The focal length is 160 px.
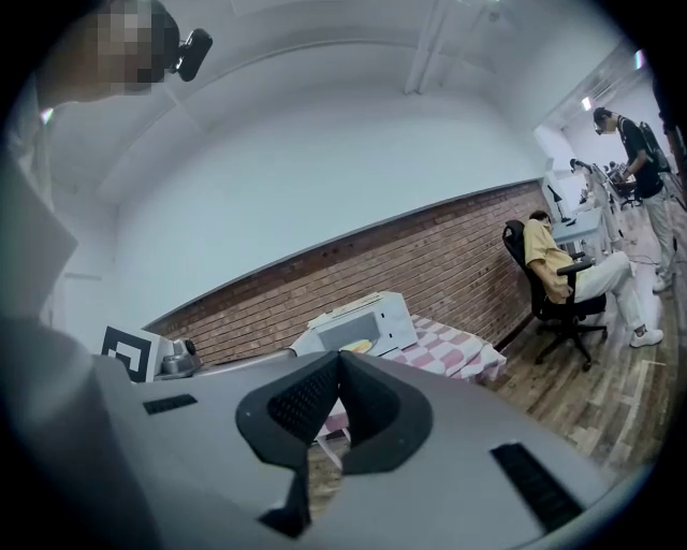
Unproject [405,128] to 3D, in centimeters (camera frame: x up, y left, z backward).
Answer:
(124.0, -52.6, -107.6)

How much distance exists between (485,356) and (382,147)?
141.7 cm

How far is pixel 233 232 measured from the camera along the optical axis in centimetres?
96.0

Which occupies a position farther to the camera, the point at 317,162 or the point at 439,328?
the point at 317,162

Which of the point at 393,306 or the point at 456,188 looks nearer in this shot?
the point at 393,306

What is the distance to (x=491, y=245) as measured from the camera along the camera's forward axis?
1147 millimetres

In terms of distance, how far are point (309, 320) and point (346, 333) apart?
1.174 feet

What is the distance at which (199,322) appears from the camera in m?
1.045

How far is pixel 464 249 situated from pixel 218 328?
2.046 m

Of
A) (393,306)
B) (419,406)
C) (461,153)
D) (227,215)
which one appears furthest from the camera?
(461,153)

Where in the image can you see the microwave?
[360,319]

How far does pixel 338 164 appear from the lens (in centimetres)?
101.9

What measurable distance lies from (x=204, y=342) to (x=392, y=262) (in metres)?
1.618

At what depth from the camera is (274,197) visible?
0.985 m

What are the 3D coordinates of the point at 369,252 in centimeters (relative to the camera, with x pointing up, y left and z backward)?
(13.6, -17.9, -111.1)

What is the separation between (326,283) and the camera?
3.571 ft

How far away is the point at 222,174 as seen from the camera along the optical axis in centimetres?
98.9

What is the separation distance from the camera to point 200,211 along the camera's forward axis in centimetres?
96.4
